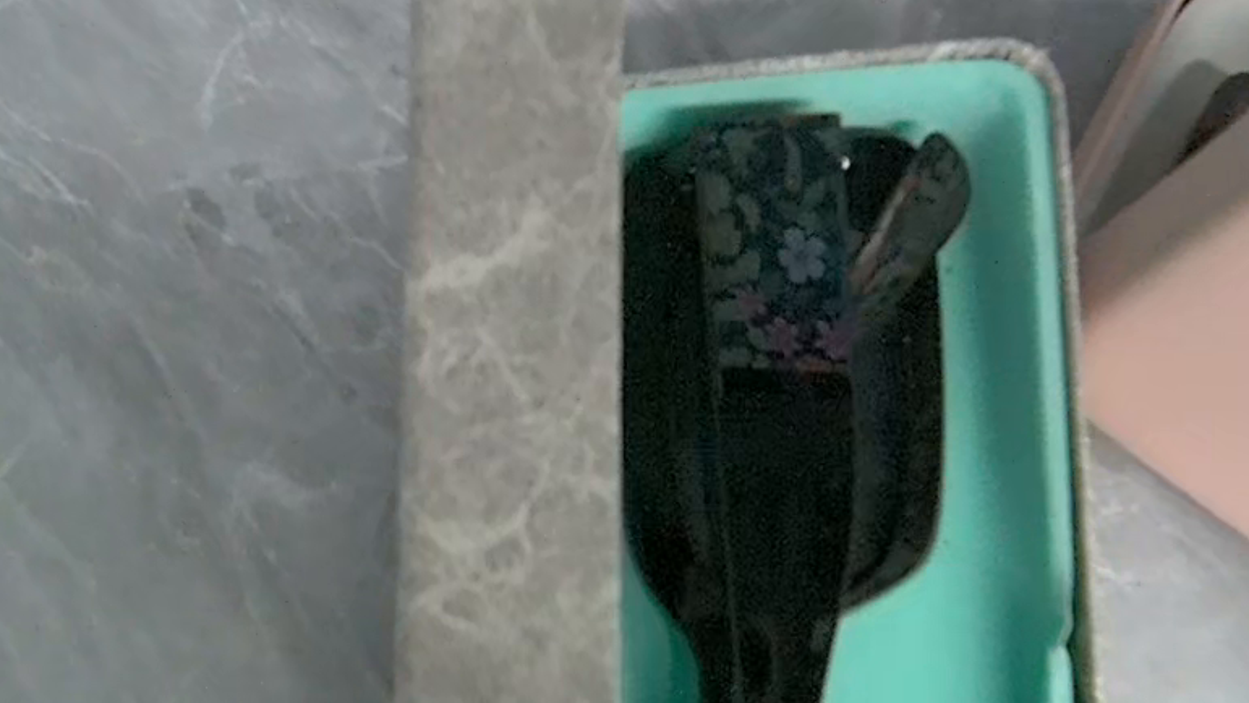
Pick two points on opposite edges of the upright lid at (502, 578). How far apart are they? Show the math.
True size: about 1.7 cm
Edge pixels: (396, 577), (621, 581)
Size in pixels = sqrt((621 - 396)^2 + (581 - 577)^2) = 225 px
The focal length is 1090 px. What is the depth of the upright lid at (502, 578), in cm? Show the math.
Depth = focal length * true size / size in pixels = 1090 * 1.7 / 225 = 8.2 cm
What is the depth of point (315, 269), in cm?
17.5
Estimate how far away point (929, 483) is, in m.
0.136
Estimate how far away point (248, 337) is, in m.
0.174
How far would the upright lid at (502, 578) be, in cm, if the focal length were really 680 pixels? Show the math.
Depth = focal length * true size / size in pixels = 680 * 1.7 / 225 = 5.1 cm
